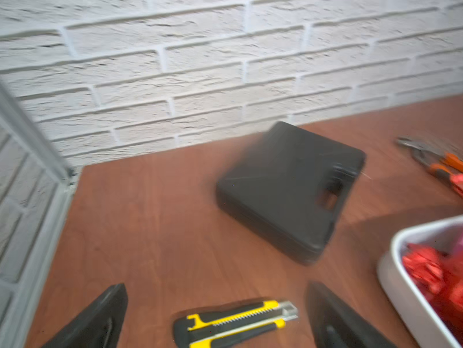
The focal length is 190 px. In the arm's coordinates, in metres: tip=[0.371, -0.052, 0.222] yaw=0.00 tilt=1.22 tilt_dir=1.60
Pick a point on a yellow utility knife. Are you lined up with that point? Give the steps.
Yellow utility knife: at (211, 329)
Going straight down, the gripper lands at: (229, 338)
Error right in the image: about -0.024 m
Error up in the image: about 0.009 m
Image right, in the arm's axes = (cos(yaw), sin(yaw)) = (cos(0.00), sin(0.00)) = (1.000, 0.000)
Image up, in the arm's axes = (-sin(yaw), cos(yaw)) = (0.000, 1.000)
Move = error right * image right + error up * image up = -0.024 * (1.000, 0.000) + 0.009 * (0.000, 1.000) = (-0.024, 0.009) m
Goal = tip + move = (0.371, -0.052) + (-0.024, 0.009) = (0.347, -0.043) m
Length of the move = sqrt((-0.024)^2 + 0.009^2) = 0.026 m
Lined up (within 0.02 m)? 0.026 >= 0.02, so no
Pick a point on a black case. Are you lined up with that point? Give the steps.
Black case: at (284, 191)
Going straight down, the gripper lands at: (229, 338)
Error right in the image: about 0.098 m
Error up in the image: about 0.173 m
Image right, in the arm's axes = (cos(yaw), sin(yaw)) = (cos(0.00), sin(0.00)) = (1.000, 0.000)
Image up, in the arm's axes = (-sin(yaw), cos(yaw)) = (0.000, 1.000)
Move = error right * image right + error up * image up = 0.098 * (1.000, 0.000) + 0.173 * (0.000, 1.000) = (0.098, 0.173) m
Goal = tip + move = (0.371, -0.052) + (0.098, 0.173) = (0.469, 0.121) m
Length of the move = sqrt(0.098^2 + 0.173^2) = 0.199 m
Lined up (within 0.02 m)? 0.199 >= 0.02, so no
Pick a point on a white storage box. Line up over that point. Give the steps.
White storage box: at (438, 233)
Going straight down, the gripper lands at: (229, 338)
Error right in the image: about 0.292 m
Error up in the image: about 0.100 m
Image right, in the arm's axes = (cos(yaw), sin(yaw)) = (cos(0.00), sin(0.00)) = (1.000, 0.000)
Image up, in the arm's axes = (-sin(yaw), cos(yaw)) = (0.000, 1.000)
Move = error right * image right + error up * image up = 0.292 * (1.000, 0.000) + 0.100 * (0.000, 1.000) = (0.292, 0.100) m
Goal = tip + move = (0.371, -0.052) + (0.292, 0.100) = (0.663, 0.048) m
Length of the move = sqrt(0.292^2 + 0.100^2) = 0.309 m
Already lined up (within 0.02 m)? 0.309 >= 0.02, so no
